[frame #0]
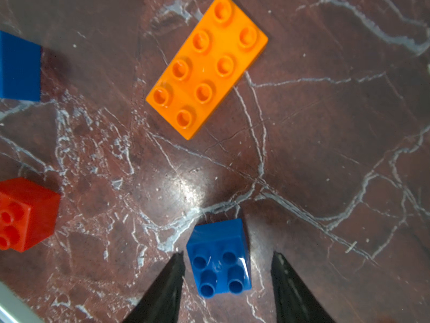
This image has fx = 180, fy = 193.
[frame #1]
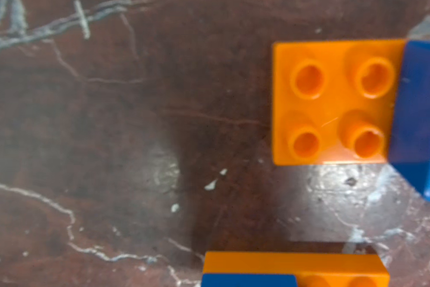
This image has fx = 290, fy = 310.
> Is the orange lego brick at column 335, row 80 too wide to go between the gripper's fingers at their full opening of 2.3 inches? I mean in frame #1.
no
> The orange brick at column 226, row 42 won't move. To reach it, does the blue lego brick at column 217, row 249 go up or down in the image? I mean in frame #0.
up
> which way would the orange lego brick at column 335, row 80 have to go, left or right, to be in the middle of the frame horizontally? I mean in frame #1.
left
